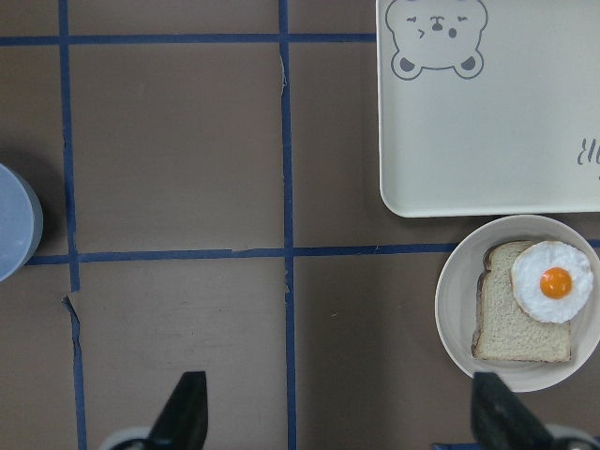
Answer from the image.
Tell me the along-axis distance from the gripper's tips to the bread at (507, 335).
~31.8 centimeters.

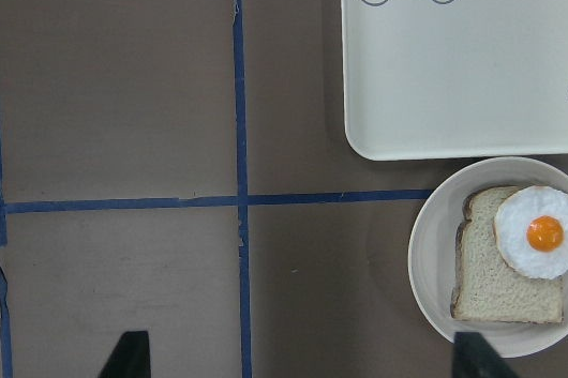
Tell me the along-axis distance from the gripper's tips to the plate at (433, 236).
~34.0 centimeters.

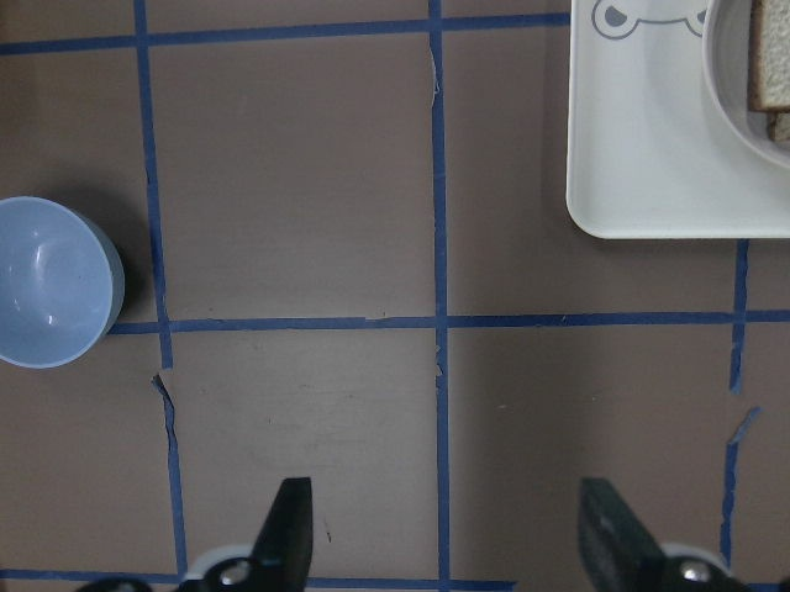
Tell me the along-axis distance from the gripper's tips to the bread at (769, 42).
~28.6 centimeters.

